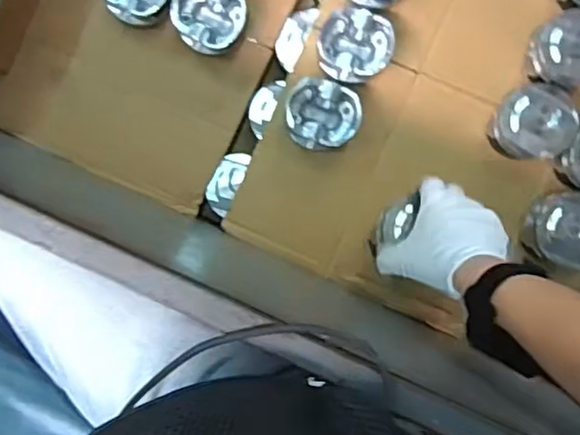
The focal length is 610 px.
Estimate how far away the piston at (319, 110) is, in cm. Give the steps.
Opposite edges: (284, 114), (363, 114)
Real size ≈ 9.4 cm
Size in the image = 363 − 284 = 79 px
Distance from the camera = focal length × real size ÷ size in the image = 610 × 9.4 ÷ 79 = 72.6 cm
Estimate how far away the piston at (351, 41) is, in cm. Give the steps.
Opposite edges: (315, 44), (396, 44)
Real size ≈ 9.5 cm
Size in the image = 396 − 315 = 81 px
Distance from the camera = focal length × real size ÷ size in the image = 610 × 9.5 ÷ 81 = 71.5 cm
